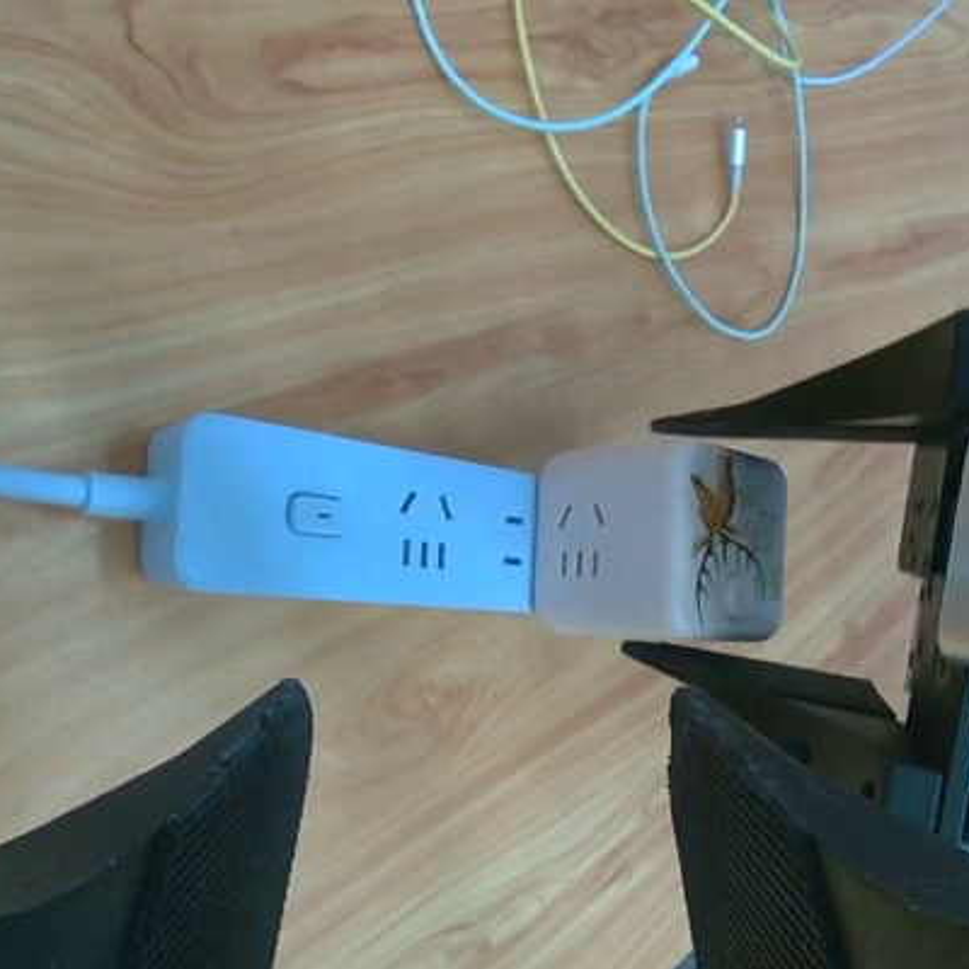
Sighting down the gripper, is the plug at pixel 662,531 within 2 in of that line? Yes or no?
no
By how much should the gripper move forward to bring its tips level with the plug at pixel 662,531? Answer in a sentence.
Counting only the direction the gripper points, the plug at pixel 662,531 is ahead of the jaw tips by 0.099 m.
